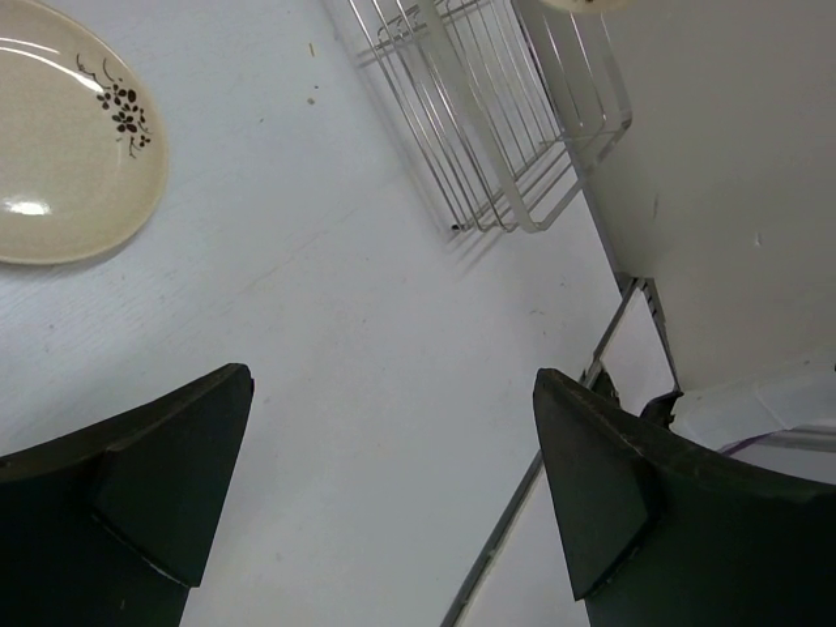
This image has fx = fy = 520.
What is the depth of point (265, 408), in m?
0.40
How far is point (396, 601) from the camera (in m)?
0.47
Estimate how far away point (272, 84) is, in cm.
41.6
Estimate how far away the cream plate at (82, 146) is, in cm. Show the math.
True size ≈ 14.1 cm
Edge pixels: (83, 28), (83, 257)
Apparent size = 257 − 28 = 229 px
Depth = focal length × true size ÷ apparent size = 520 × 14.1 ÷ 229 = 32.0 cm
